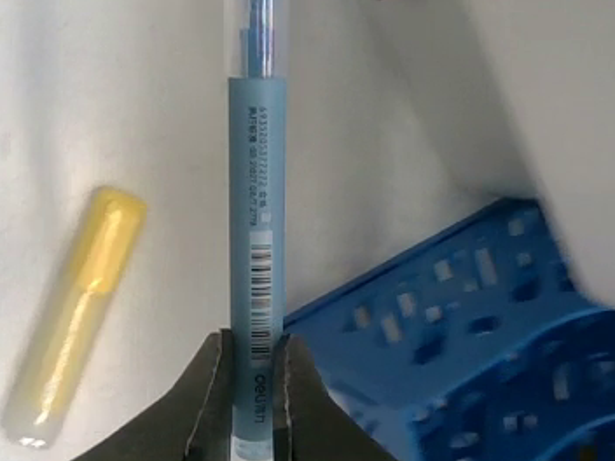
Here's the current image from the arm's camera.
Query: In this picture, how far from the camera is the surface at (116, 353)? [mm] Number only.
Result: 314
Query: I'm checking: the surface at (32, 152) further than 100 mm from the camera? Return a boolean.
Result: true
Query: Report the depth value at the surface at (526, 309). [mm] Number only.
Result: 279
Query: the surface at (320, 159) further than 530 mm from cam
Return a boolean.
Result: false
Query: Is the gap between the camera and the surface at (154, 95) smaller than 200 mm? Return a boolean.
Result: false
